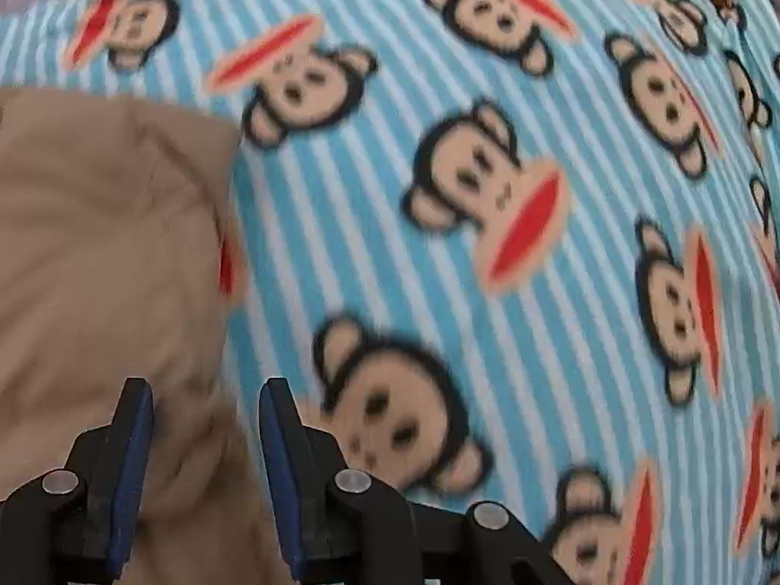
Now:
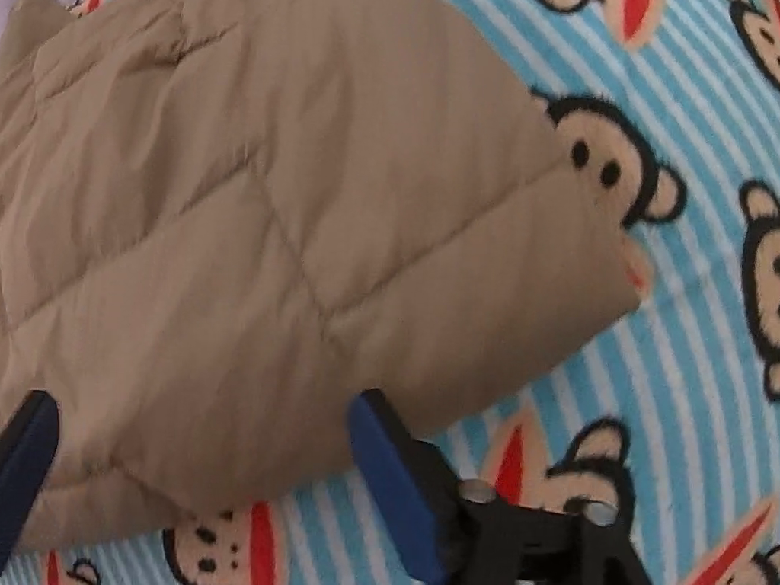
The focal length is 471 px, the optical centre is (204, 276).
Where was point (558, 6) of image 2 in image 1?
[424, 221]
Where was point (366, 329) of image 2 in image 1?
hidden
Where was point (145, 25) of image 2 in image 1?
out of view
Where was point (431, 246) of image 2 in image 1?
hidden
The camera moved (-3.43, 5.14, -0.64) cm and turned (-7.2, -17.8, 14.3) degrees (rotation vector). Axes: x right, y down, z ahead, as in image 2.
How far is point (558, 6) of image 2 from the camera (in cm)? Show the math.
Same point in image 1: (424, 221)
Lens distortion: too large to triangulate
Depth by eye ≈ 13.5 cm
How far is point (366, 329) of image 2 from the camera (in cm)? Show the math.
Same point in image 1: hidden, so can't triangulate
Depth by eye ≈ 12.2 cm
